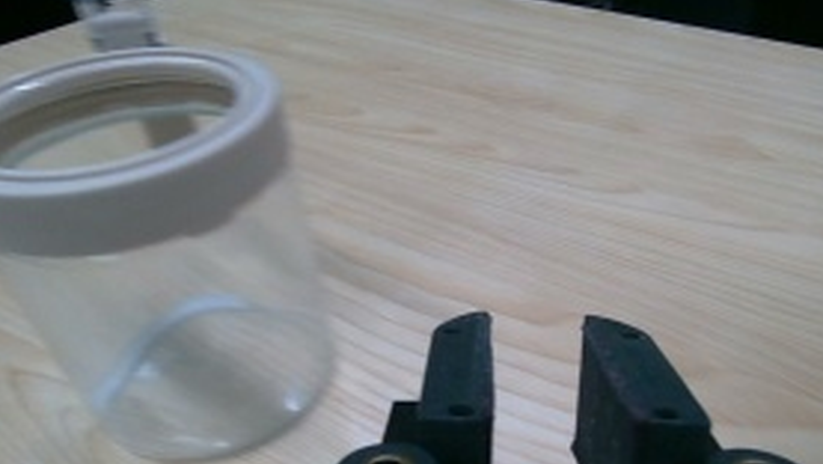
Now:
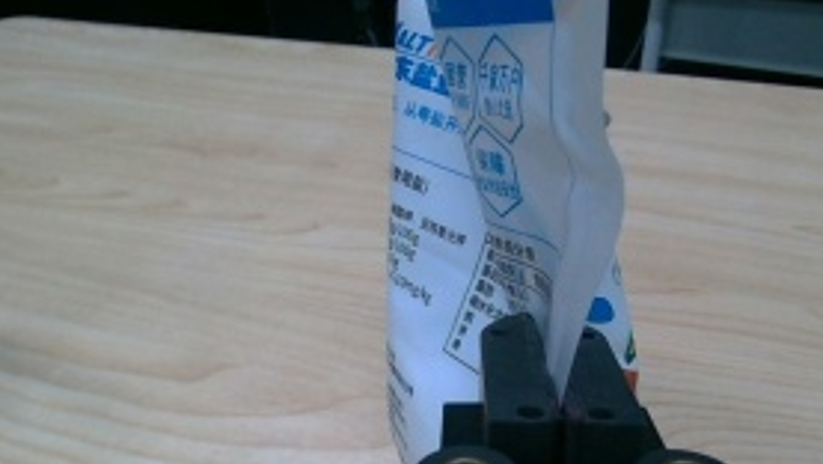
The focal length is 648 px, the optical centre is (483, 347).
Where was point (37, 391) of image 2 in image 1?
[386, 309]
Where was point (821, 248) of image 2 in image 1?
out of view
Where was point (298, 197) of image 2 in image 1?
[608, 157]
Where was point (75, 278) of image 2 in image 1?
[399, 205]
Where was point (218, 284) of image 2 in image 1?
[545, 231]
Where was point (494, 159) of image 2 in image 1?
out of view
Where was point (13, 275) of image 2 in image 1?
[338, 194]
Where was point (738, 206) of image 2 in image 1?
out of view
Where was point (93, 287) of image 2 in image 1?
[419, 216]
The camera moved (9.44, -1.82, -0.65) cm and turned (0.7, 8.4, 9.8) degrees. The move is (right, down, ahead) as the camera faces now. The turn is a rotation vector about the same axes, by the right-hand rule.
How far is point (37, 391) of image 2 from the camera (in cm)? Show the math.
Same point in image 1: (386, 309)
Lens distortion: small
Without the rotation = (386, 309) rotated by (-0.7, -8.4, -9.8) degrees = (282, 342)
Disparity in x = 282 - 37 = 245 px
Pixels from centre = 282 - 483 = -201 px
Depth = (focal length * move right - pixels from centre * move ahead) / disparity = (648 * 9.44 - (-201) * (-0.65)) / 245 = (6117.12 - 130.65) / 245 = 5986.47 / 245 = 24.4 cm
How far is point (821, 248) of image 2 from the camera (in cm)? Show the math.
Same point in image 1: out of view, so can't triangulate
Depth ≈ 28.6 cm
